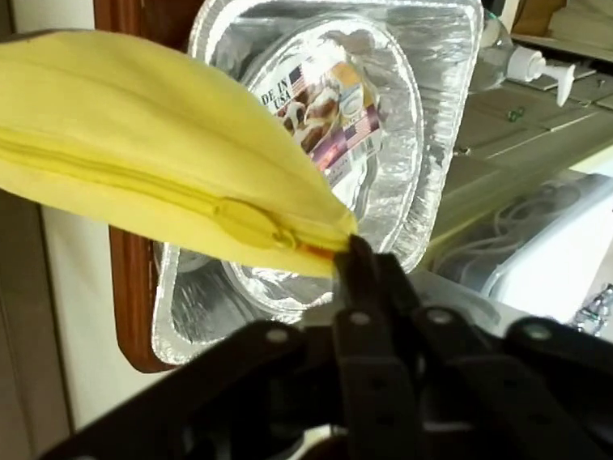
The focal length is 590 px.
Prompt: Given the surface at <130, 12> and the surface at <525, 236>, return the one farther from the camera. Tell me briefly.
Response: Farther: the surface at <525, 236>

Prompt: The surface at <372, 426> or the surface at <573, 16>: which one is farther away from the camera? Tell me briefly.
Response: That's the surface at <573, 16>.

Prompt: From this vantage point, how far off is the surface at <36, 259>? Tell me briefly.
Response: Roughly 32.7 inches from the viewpoint.

